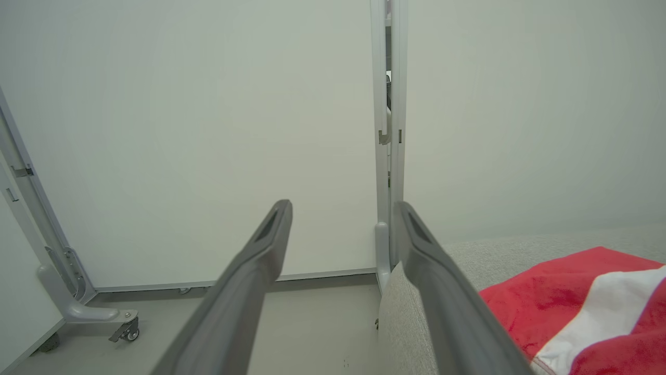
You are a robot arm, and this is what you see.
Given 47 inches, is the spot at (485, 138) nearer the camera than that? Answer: Yes
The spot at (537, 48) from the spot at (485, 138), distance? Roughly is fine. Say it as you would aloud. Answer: Nine inches
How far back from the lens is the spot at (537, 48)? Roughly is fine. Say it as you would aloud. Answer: Twenty-three inches
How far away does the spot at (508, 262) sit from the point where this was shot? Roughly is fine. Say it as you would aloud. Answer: Fourteen inches
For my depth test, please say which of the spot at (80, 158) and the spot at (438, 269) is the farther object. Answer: The spot at (80, 158)
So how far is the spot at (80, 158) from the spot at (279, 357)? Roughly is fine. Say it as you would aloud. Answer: Twenty-nine inches
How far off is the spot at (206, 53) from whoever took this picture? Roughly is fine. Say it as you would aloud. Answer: Twenty-three inches
